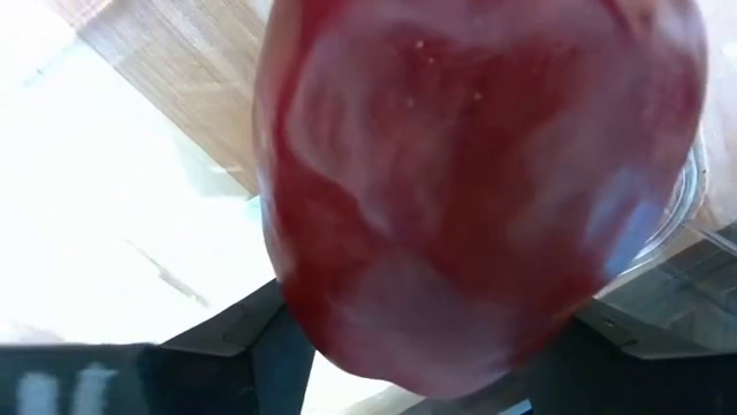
Does the dark red fruit at pixel <472, 173> lie closer than 4.2 cm to the tips of the claw? Answer yes or no.
No
